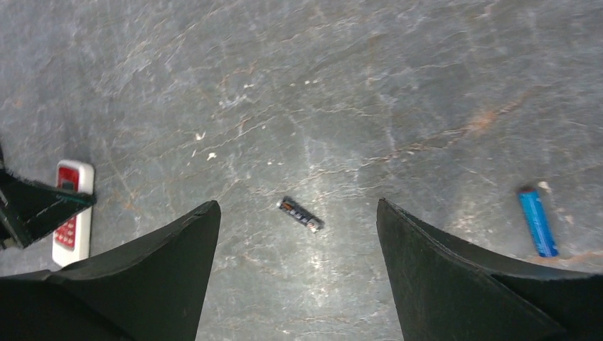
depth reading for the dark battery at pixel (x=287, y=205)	26.4 cm
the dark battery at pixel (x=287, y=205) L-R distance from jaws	left by 0.9 cm
